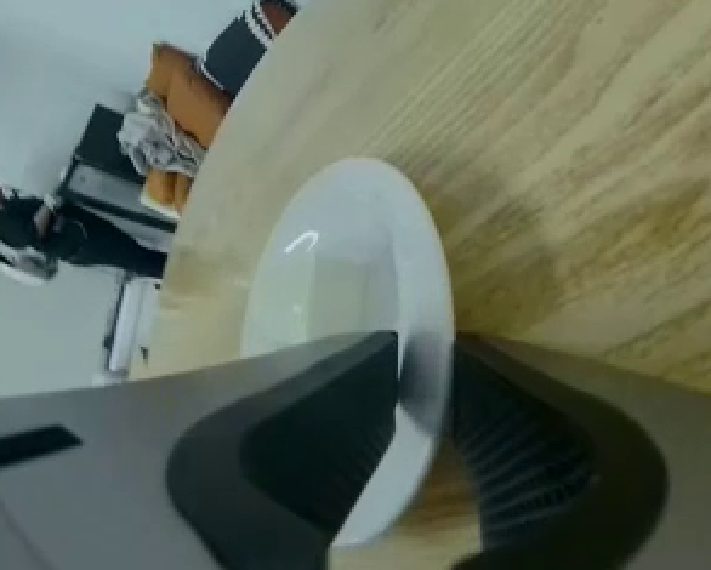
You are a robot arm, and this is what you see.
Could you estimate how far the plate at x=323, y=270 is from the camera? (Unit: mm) 174 mm
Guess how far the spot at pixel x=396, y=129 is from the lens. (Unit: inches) 6.1 in
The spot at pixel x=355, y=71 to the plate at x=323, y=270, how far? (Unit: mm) 122 mm
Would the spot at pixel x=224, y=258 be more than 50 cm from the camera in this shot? no
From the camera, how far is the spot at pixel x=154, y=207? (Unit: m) 2.083 m
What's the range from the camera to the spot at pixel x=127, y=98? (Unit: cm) 208.8 cm
